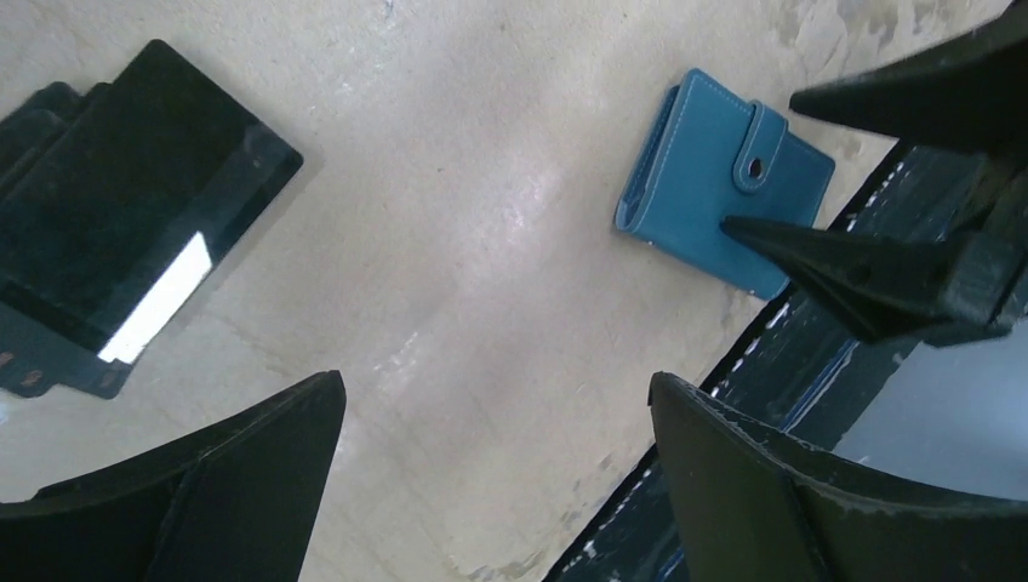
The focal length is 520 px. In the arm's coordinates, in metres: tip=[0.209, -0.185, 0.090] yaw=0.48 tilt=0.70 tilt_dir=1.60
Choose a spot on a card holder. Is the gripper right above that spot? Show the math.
Card holder: at (726, 164)
Spot straight below the gripper: (436, 311)
Offset right in the image ≈ 0.133 m
Offset up in the image ≈ 0.064 m
Image right, in the arm's axes = (cos(yaw), sin(yaw)) = (cos(0.48), sin(0.48)) = (0.887, 0.462)
Image up, in the arm's axes = (-sin(yaw), cos(yaw)) = (-0.462, 0.887)
Move = offset right × image right + offset up × image up = 0.133 × (0.887, 0.462) + 0.064 × (-0.462, 0.887) = (0.088, 0.118) m
New position = tip + move = (0.209, -0.185) + (0.088, 0.118) = (0.297, -0.067) m
Length of the move = √(0.088² + 0.118²) = 0.147 m
Lined up (within 0.02 m)? 0.147 ≥ 0.02, so no
